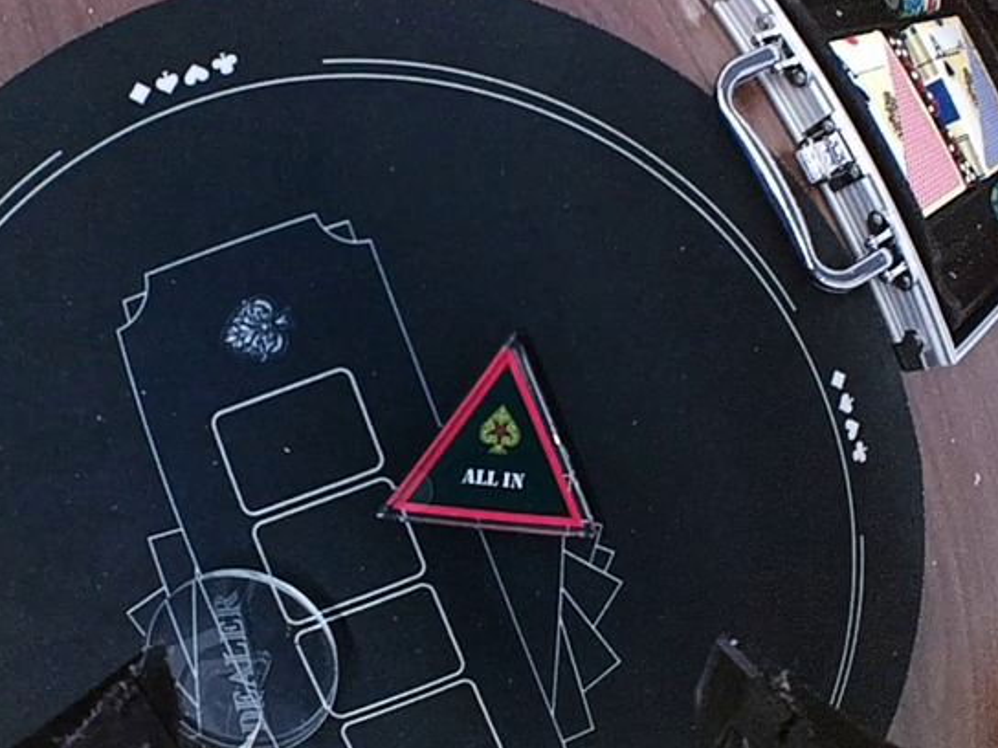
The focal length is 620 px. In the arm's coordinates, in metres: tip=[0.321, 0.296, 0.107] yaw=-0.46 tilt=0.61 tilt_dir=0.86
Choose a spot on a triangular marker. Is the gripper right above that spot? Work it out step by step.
Triangular marker: at (496, 468)
Where the gripper would land: (394, 592)
Error right in the image ~ 0.031 m
Error up in the image ~ 0.039 m
Image right, in the arm's axes = (cos(yaw), sin(yaw)) = (cos(-0.46), sin(-0.46)) = (0.896, -0.444)
Image up, in the arm's axes = (-sin(yaw), cos(yaw)) = (0.444, 0.896)
Move = error right * image right + error up * image up = 0.031 * (0.896, -0.444) + 0.039 * (0.444, 0.896) = (0.045, 0.021) m
New position = tip + move = (0.321, 0.296) + (0.045, 0.021) = (0.366, 0.317) m
Distance to move = sqrt(0.045**2 + 0.021**2) = 0.050 m
Lined up (within 0.02 m)? 0.050 >= 0.02, so no
